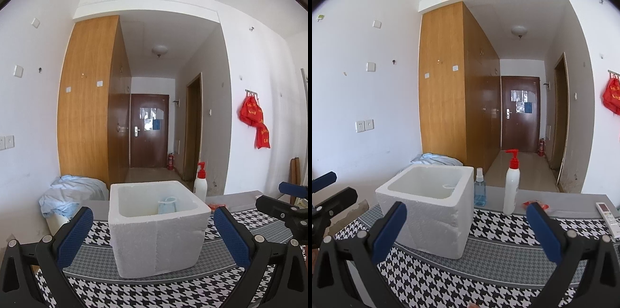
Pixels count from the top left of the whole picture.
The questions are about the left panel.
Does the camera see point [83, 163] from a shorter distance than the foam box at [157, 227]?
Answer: Nope.
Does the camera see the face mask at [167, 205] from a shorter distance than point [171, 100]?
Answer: Yep.
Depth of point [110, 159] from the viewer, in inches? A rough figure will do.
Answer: About 61 inches from the camera.
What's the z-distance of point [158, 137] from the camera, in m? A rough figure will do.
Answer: It's about 3.95 meters away.
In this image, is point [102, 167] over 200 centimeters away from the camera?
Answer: Nope.
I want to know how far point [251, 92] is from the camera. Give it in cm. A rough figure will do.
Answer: About 131 centimeters.
